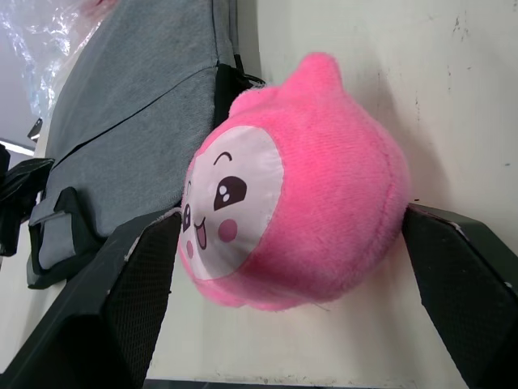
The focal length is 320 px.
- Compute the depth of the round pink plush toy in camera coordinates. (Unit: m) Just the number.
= 0.083
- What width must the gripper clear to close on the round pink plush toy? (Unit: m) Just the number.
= 0.079
